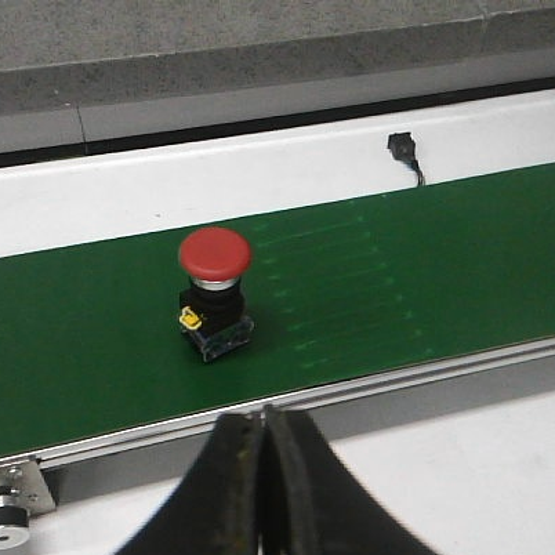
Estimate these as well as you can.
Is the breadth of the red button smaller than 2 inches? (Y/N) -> Y
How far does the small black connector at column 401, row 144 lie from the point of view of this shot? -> 24.6 inches
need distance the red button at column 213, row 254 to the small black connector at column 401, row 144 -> 13.6 inches
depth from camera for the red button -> 13.3 inches
